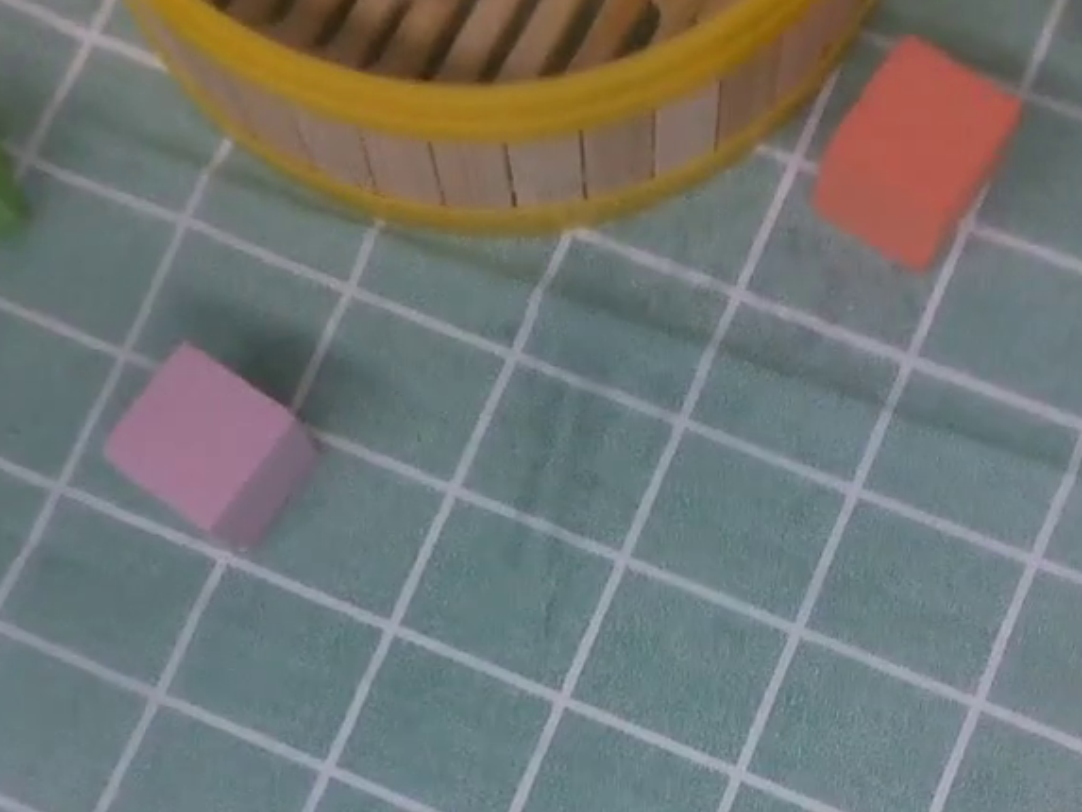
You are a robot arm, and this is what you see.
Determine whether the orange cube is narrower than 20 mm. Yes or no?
No.
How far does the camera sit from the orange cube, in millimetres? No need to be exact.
430 mm.
